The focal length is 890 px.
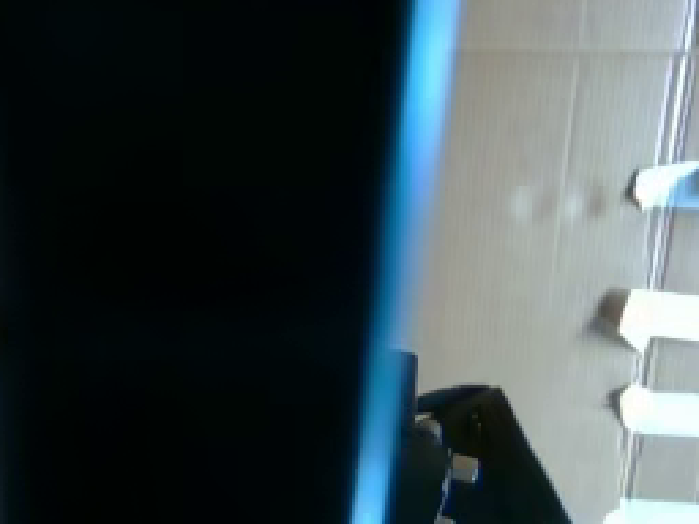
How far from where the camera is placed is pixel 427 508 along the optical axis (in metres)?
0.261

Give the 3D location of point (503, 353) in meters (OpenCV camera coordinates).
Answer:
(0.170, 0.106, 1.055)

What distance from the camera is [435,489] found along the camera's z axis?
0.262 metres

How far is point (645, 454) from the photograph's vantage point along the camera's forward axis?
1.119 meters

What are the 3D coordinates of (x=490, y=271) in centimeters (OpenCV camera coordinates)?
(15.0, 1.3, 103.1)

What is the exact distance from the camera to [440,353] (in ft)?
3.415

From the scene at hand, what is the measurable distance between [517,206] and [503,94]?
0.121 m

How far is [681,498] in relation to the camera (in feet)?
3.754

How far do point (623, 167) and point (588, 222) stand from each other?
6.7 cm

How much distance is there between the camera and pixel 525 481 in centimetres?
26.6

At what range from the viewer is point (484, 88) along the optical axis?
99.0cm

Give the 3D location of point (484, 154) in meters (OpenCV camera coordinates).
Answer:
(0.139, -0.113, 1.004)

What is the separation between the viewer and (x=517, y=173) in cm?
101.5

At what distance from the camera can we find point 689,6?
39.85 inches
